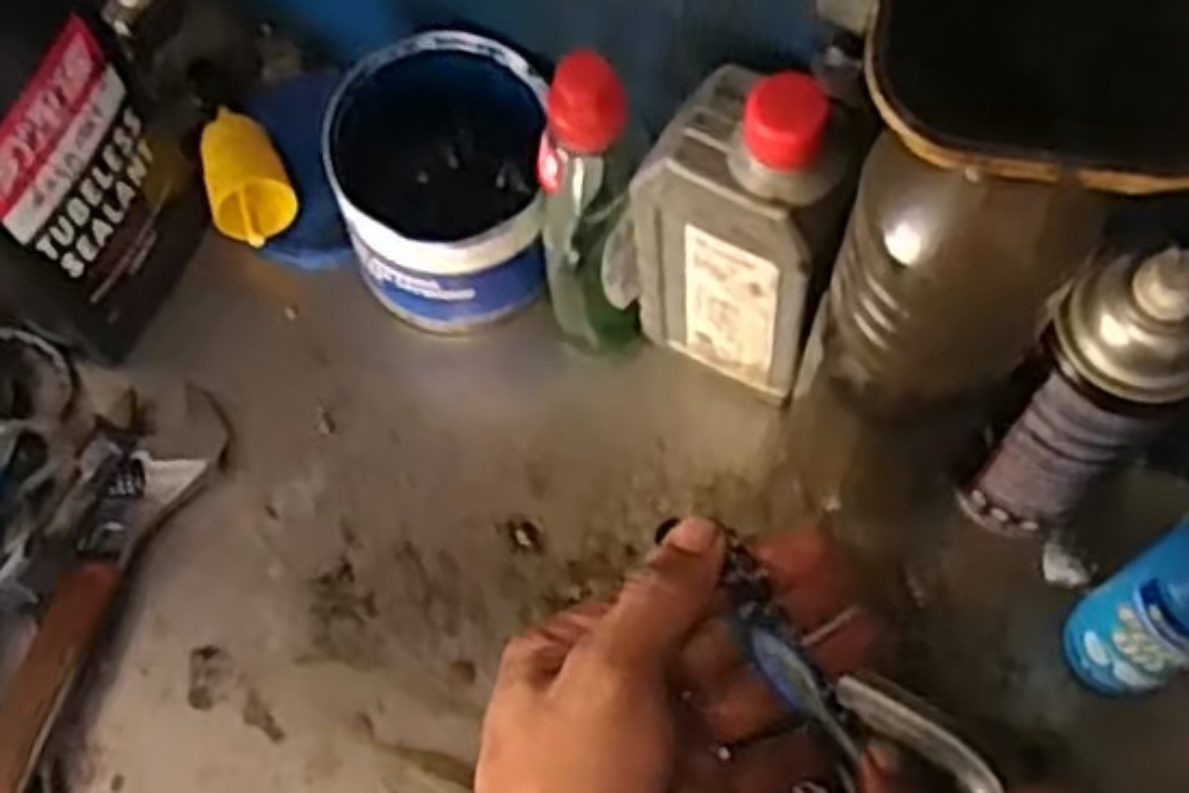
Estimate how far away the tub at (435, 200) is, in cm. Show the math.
Edge pixels: (435, 29), (435, 333)
True size ≈ 14.2 cm
Apparent size = 333 − 29 = 304 px
Focal length ≈ 1350 px
Distance from the camera = focal length × true size / apparent size = 1350 × 14.2 / 304 = 63.1 cm
